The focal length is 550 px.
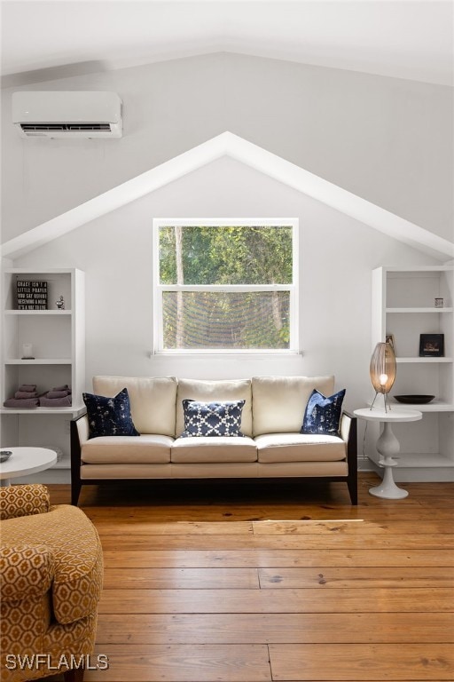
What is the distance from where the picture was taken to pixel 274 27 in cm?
366

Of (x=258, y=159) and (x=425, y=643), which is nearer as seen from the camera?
(x=425, y=643)

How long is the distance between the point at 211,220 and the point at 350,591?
137 inches

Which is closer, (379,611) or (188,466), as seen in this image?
(379,611)

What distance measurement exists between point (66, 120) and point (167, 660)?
11.4 feet

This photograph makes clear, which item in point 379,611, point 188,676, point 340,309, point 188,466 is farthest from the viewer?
point 340,309

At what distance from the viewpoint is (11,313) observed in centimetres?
469

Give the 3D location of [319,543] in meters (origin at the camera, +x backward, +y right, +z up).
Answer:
(-3.33, 0.56, -1.23)

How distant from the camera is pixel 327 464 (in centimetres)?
408

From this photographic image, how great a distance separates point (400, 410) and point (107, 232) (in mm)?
3011

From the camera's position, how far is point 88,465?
160 inches

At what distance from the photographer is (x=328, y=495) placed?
4.32 metres

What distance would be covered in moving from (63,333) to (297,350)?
217 centimetres

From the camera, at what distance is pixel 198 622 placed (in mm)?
2416

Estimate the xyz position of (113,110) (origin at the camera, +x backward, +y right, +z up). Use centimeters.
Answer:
(-394, -81, 165)

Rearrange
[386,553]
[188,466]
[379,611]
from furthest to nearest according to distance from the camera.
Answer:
[188,466]
[386,553]
[379,611]

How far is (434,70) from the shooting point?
394cm

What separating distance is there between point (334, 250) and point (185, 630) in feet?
11.9

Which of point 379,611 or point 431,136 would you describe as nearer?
point 379,611

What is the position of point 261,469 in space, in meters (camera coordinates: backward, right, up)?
(-4.08, 0.25, -0.95)

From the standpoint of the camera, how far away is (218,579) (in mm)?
2846

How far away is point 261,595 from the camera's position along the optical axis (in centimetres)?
267

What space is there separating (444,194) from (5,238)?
341 centimetres
